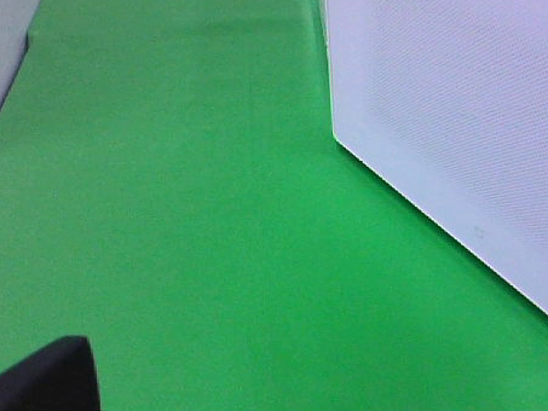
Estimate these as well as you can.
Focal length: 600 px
From the wrist camera's point of view, how high or low is the white box-shaped microwave oven at pixel [537, 99] relative to the gripper's aim (m)? Round it. Positive means up.

+0.02

What forward distance along the approach axis separates the fingertips from the white box-shaped microwave oven at pixel [537, 99] (m)? Round it.

0.23

Should the TCP slide left or right to align with the white box-shaped microwave oven at pixel [537, 99]?

right

